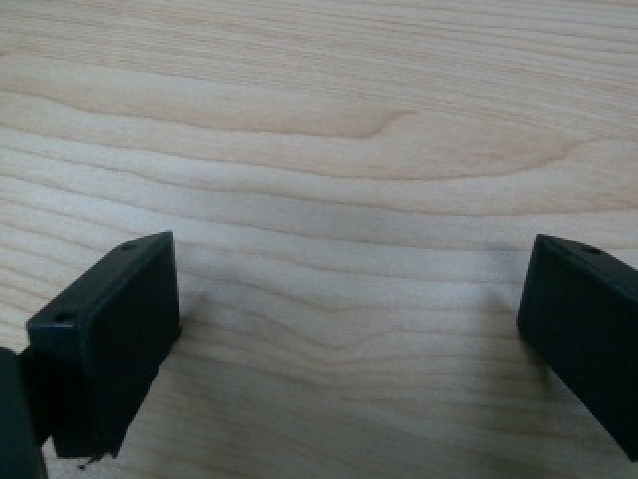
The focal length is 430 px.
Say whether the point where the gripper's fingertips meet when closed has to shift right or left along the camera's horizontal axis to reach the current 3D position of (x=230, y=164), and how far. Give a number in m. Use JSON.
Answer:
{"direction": "left", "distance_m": 0.031}

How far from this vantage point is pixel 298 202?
11.7cm

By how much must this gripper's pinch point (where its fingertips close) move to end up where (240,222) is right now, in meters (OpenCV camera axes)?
(-0.026, -0.013, 0.001)

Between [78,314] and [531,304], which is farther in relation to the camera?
[531,304]

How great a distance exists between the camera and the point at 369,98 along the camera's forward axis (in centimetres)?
13.5

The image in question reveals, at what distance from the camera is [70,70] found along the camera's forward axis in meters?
0.14

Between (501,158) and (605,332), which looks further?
(501,158)

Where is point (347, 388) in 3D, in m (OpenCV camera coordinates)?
(0.006, 0.033, 0.095)

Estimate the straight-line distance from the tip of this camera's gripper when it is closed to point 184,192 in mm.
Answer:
48

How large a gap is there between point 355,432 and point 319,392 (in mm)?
11

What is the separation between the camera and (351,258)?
0.11 meters

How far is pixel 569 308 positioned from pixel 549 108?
0.267 feet

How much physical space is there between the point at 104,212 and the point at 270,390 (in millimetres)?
65

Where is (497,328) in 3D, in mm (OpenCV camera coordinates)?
(42, 21, 102)

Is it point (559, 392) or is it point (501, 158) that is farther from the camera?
point (501, 158)

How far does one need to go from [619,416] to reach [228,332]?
0.07 metres

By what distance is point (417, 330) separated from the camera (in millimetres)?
101

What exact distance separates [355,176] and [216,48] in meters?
0.07

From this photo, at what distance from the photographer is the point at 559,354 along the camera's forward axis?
0.264 feet

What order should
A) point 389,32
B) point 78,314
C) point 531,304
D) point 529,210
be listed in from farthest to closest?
point 389,32 → point 529,210 → point 531,304 → point 78,314

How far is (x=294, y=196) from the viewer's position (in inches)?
4.62

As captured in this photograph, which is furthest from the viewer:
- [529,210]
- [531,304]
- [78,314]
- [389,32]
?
[389,32]

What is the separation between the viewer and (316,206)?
0.12 metres

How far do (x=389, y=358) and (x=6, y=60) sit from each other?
0.507 feet

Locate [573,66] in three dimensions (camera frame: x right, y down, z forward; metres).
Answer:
(0.083, -0.056, 0.143)

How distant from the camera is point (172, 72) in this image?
0.14m

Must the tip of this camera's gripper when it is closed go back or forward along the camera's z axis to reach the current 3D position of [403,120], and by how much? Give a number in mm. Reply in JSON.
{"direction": "forward", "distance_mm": 18}
